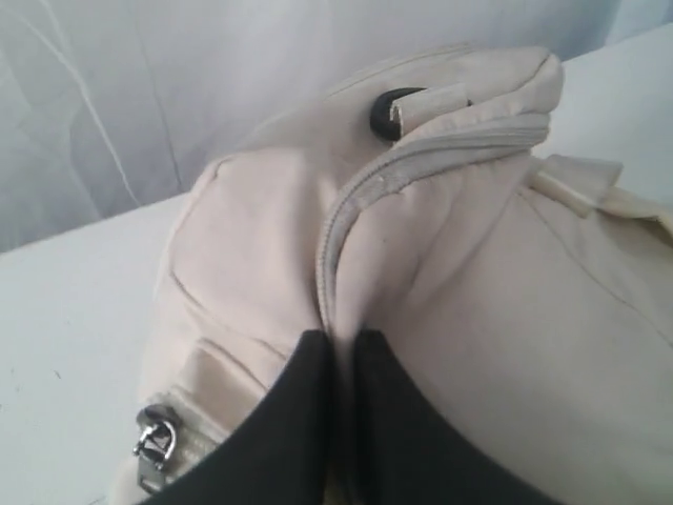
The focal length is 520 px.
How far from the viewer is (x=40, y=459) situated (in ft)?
0.974

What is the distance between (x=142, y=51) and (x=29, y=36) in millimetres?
81

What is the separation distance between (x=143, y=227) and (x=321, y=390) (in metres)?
0.374

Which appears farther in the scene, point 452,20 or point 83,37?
point 452,20

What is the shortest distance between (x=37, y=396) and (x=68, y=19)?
10.48 inches

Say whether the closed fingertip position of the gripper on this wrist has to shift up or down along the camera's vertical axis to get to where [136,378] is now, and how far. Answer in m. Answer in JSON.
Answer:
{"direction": "down", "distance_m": 0.063}

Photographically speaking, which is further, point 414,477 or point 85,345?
point 85,345

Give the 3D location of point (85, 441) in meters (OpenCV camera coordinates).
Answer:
(-0.145, 0.124, 0.305)

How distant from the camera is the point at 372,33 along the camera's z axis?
0.526m

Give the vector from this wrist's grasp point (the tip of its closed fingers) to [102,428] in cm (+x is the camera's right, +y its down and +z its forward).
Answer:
(-13.9, 8.6, 19.0)

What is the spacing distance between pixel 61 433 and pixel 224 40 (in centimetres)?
33.0

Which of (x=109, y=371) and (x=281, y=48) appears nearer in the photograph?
(x=109, y=371)

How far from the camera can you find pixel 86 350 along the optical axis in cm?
34.7

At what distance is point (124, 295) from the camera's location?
37.9 cm

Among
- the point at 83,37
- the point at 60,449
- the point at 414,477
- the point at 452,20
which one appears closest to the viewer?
the point at 414,477

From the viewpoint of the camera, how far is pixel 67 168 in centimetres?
46.7

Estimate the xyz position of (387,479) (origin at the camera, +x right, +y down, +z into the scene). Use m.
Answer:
(0.006, 0.031, 0.064)

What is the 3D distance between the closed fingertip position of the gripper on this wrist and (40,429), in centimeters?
27.2

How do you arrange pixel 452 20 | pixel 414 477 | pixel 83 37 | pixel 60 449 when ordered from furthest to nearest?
pixel 452 20, pixel 83 37, pixel 60 449, pixel 414 477

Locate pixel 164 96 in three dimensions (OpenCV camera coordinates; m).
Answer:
(-0.153, -0.119, 0.467)

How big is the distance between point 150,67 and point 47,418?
28.2cm

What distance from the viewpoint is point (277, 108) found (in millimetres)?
534

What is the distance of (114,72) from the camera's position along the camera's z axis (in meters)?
0.430

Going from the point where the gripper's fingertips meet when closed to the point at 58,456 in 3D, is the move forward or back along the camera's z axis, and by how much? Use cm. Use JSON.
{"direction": "forward", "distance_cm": 17.9}

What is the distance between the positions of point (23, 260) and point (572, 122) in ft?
1.709

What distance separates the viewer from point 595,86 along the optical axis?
59.2 cm

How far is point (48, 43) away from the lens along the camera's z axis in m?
0.391
